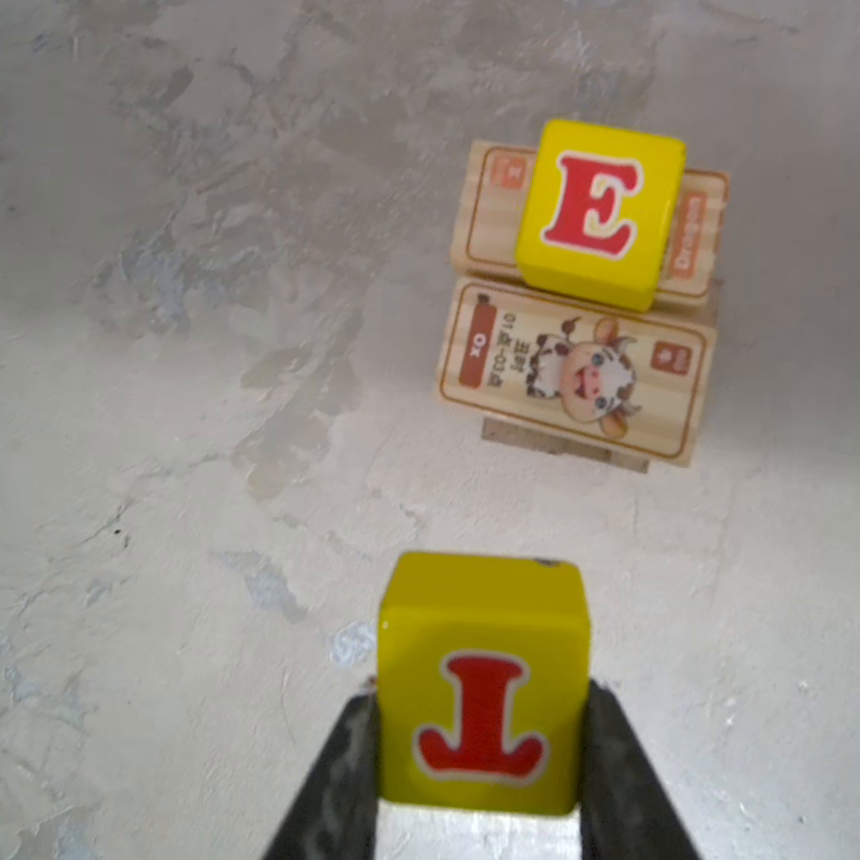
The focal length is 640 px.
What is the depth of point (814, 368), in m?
0.20
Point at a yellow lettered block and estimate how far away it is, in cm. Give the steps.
Position in the image: (484, 623)
Edge pixels: (378, 677), (587, 689)
Span in the image = sqrt((587 - 378)^2 + (689 - 677)^2) = 209 px
Physical span ≈ 2.9 cm
Distance from the camera = focal length * physical span / span in the image = 640 * 2.9 / 209 = 8.9 cm
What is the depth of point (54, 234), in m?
0.27
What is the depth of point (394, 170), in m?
0.24
